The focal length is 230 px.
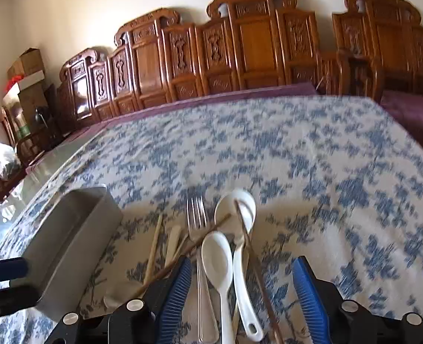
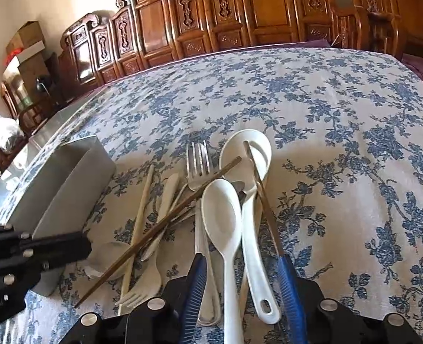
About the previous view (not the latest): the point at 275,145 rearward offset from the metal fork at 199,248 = 16.0 centimeters
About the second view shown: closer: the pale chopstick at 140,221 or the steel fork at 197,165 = The pale chopstick
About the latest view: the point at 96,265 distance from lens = 19.3 centimeters
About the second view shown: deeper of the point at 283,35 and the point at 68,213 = The point at 283,35
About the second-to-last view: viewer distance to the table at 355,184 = 27.7 centimeters
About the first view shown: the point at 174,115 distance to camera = 73.2 centimeters
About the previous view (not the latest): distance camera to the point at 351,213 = 23.7 centimeters
